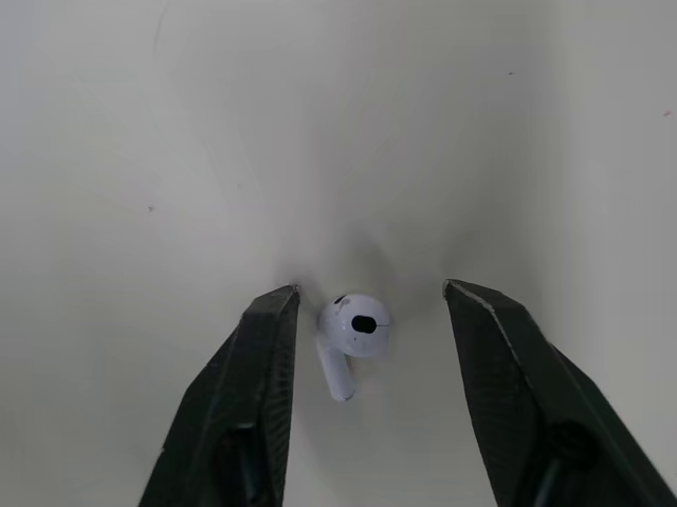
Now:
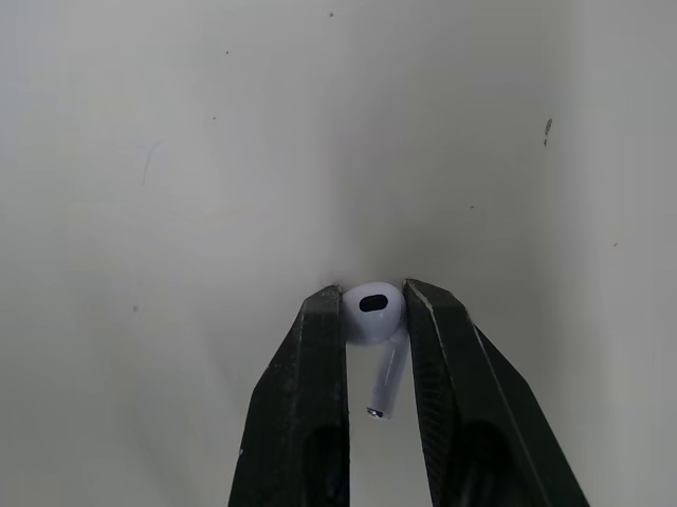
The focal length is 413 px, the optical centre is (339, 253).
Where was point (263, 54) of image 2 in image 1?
out of view
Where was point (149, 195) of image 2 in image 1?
[41, 39]
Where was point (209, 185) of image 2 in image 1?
[114, 23]
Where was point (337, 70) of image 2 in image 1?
out of view
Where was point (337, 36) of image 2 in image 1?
out of view
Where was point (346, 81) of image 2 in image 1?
out of view
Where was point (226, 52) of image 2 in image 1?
out of view
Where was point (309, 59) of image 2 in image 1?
out of view
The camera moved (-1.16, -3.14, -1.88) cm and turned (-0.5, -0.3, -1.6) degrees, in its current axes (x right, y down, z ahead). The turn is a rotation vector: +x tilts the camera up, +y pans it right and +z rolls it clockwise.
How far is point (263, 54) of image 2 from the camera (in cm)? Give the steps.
In image 1: out of view, so can't triangulate
Depth by eye: about 9.0 cm
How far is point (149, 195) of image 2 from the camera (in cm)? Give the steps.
In image 1: (41, 39)
Lens distortion: small
Without the rotation = (41, 39) rotated by (0.5, 0.3, 1.6) degrees = (49, 27)
Parallax in y = 27 - 195 = -168 px
Pixels from centre = 27 - 253 = -226 px
Depth = (focal length * move down - pixels from centre * move ahead) / parallax = (413 * (-3.14) - (-226) * (-1.88)) / (-168) = (-1296.82 - 424.88) / (-168) = -1721.7 / (-168) = 10.2 cm
